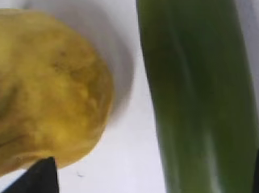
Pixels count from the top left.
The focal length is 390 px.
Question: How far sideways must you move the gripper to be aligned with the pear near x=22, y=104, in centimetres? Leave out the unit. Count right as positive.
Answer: -4.8

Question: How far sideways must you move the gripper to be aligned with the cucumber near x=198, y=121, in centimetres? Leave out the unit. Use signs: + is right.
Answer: 1.6

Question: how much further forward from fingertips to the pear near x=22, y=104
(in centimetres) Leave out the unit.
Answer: 3.3

